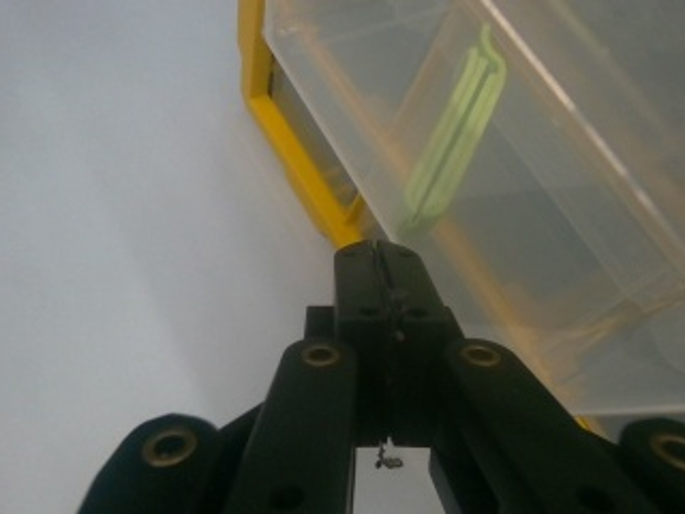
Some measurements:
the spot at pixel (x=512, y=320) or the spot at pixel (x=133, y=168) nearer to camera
Looks like the spot at pixel (x=512, y=320).
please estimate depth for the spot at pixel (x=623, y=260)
About 14.6 centimeters.
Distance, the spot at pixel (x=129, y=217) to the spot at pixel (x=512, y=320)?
Around 25.4 centimeters, point to point.
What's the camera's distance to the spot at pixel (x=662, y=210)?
It's about 13.6 centimeters away.
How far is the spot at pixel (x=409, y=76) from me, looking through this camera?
The spot at pixel (x=409, y=76) sits about 20.7 centimeters away.
